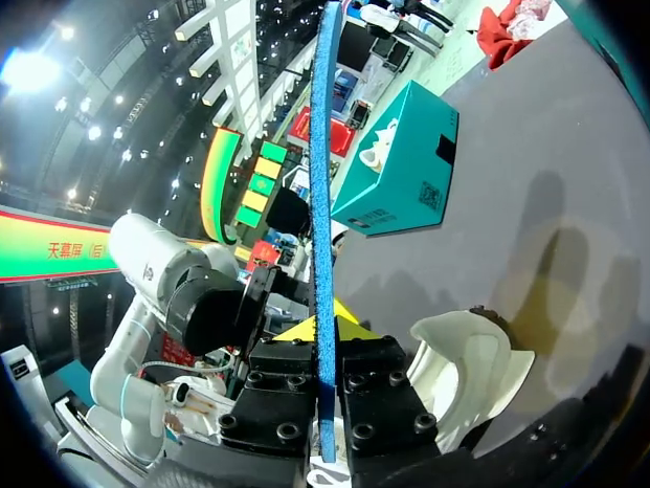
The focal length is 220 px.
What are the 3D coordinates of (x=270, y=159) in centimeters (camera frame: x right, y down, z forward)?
(-209.8, -323.1, 792.2)

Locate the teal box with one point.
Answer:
(402, 174)

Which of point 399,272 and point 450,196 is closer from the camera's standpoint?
point 450,196

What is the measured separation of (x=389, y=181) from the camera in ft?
1.10

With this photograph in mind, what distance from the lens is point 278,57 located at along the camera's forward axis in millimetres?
6396

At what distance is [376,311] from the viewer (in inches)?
18.12

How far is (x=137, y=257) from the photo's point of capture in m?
0.21

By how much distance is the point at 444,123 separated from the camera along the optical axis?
0.37 m

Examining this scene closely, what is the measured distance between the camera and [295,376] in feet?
0.23

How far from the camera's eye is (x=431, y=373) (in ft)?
0.55

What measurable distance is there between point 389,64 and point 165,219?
861.7cm

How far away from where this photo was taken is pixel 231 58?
189.14 inches

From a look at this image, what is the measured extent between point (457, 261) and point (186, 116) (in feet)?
25.03

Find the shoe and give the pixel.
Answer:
(469, 363)

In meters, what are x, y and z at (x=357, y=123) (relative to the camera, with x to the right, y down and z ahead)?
(1.118, -4.142, 6.761)

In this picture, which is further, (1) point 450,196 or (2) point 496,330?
(1) point 450,196

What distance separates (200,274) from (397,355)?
19.7cm

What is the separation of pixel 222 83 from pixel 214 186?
12.181 feet

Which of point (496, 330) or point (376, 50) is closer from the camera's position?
point (496, 330)
